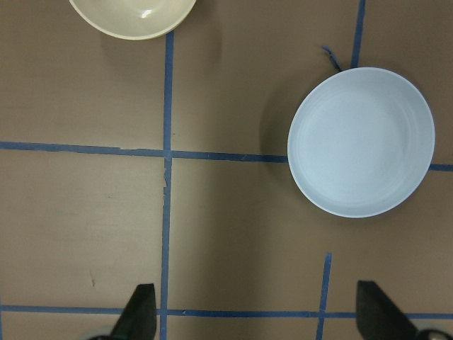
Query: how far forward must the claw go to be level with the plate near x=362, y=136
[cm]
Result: 31.1 cm from the fingertips.
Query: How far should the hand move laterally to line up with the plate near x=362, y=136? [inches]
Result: Estimate: 6.8 in to the right.
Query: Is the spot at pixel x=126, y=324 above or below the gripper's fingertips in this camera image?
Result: In the camera image, the spot at pixel x=126, y=324 is below the gripper's fingertips.
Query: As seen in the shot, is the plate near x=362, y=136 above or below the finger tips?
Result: The plate near x=362, y=136 appears above the finger tips in the shot.
